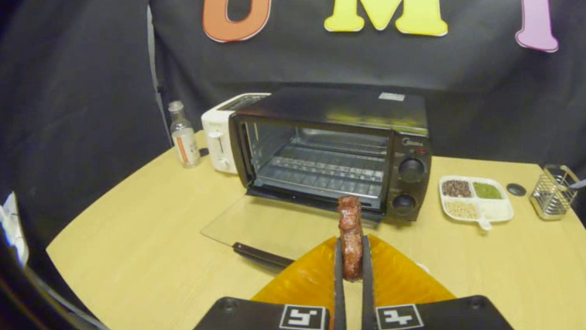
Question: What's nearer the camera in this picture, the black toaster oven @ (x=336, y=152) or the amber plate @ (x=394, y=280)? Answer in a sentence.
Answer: The amber plate is closest.

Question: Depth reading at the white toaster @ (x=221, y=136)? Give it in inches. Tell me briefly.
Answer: Somewhere near 21.4 inches.

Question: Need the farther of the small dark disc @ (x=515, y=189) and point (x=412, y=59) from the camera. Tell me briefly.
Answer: point (x=412, y=59)

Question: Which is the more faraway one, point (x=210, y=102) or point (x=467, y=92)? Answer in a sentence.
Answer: That's point (x=210, y=102).

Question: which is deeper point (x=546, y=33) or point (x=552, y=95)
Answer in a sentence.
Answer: I'd go with point (x=552, y=95).

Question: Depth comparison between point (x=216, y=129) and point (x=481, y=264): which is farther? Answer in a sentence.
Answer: My answer is point (x=216, y=129).

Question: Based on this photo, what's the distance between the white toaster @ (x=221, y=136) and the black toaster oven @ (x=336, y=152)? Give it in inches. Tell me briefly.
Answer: ~10.5 inches

